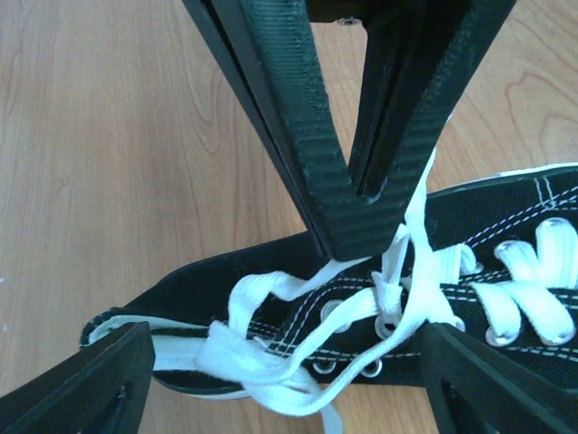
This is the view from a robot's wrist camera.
Question: Suppose the image were accidentally flipped horizontally. Would the metal eyelet @ (323, 368) then show up to the right or left of the shoe @ (480, 259)?
Answer: right

Question: Pushing the shoe @ (480, 259) from its left side in the image, would it travel toward the middle or the edge of the photo?
Answer: the edge

Question: Taking the top-left corner as the origin, which would have the minimum y pixel coordinate, the shoe @ (480, 259) or the metal eyelet @ (323, 368)?
Answer: the shoe

